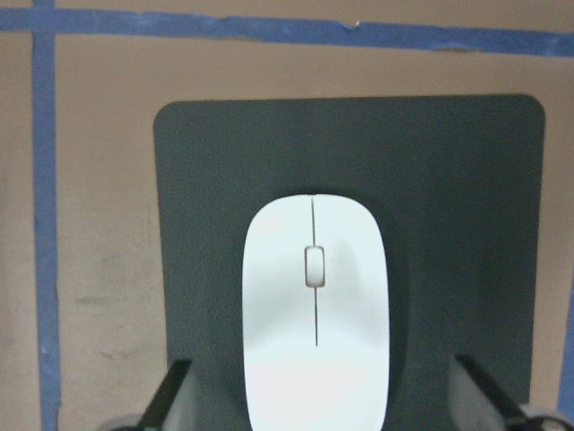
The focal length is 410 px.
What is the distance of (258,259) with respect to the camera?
0.16 meters

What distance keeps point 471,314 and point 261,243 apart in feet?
0.33

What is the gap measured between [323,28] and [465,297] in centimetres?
13.2

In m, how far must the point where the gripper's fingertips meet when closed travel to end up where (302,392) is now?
0.01

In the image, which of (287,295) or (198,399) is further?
(198,399)

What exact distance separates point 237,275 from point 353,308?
2.12 inches

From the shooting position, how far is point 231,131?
177 millimetres

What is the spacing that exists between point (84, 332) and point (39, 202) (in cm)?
6.2

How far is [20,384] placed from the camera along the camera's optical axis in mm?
191

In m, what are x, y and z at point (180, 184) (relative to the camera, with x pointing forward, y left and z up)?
(0.179, 0.048, 0.012)

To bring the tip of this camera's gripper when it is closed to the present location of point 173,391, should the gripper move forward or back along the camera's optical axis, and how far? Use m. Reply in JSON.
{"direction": "back", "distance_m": 0.038}

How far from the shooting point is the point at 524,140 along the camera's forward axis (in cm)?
17.7

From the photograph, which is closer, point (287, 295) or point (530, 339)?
point (287, 295)

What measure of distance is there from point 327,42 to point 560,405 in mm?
195

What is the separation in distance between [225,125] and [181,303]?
0.08 meters

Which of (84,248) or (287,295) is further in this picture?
(84,248)

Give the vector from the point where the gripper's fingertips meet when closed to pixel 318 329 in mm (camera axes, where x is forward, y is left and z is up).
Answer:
(3, 0, 14)

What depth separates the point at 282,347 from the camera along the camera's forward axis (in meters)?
0.16

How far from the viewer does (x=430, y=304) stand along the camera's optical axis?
18.5 cm

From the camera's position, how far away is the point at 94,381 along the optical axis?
0.625 feet

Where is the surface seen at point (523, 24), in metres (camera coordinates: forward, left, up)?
(0.172, -0.096, 0.078)

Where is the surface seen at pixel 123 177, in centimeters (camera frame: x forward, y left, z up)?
(17.9, 7.3, 1.5)

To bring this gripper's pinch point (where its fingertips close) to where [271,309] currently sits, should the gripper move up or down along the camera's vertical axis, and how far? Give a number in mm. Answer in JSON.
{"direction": "up", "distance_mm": 22}

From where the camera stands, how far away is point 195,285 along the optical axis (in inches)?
7.26

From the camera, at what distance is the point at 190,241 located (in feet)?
0.60
